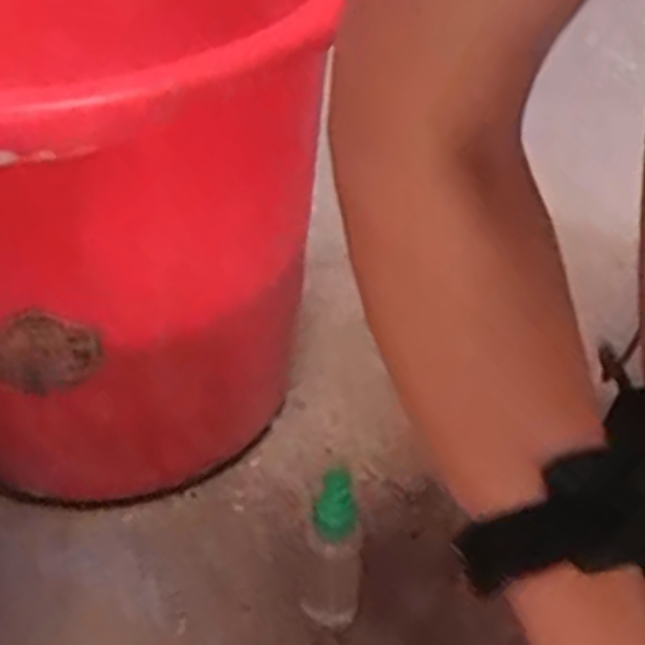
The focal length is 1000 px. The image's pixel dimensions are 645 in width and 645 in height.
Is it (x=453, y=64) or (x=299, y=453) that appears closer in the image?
(x=453, y=64)

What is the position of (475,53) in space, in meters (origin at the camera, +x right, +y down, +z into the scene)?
(0.041, -0.072, 0.279)

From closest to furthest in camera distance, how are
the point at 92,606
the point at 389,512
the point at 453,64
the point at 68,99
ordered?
the point at 453,64 < the point at 68,99 < the point at 92,606 < the point at 389,512

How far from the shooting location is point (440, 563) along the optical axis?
0.605m

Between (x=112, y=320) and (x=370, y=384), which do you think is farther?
(x=370, y=384)

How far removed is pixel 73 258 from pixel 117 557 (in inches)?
8.49

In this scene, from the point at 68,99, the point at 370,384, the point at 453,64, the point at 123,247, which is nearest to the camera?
the point at 453,64

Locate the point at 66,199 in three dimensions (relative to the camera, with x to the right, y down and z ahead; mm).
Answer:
(-112, -54, 435)

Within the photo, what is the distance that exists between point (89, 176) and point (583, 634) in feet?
0.887

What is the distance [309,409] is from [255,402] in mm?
64

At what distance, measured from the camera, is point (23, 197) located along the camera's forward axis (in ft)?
1.399

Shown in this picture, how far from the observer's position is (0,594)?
0.560 m

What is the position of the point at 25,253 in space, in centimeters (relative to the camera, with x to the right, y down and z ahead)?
(-13.7, -3.2, 45.5)

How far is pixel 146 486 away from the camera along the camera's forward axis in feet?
2.028

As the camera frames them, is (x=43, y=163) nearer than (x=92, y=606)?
Yes

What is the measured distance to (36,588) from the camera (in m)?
0.570

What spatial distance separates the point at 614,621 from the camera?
0.291 metres

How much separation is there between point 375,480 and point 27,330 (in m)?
0.261

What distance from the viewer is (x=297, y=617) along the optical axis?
56.1 centimetres

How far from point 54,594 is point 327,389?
0.248 m

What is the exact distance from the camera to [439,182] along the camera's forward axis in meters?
0.296

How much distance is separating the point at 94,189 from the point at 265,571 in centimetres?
26.7

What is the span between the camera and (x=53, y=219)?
17.44 inches
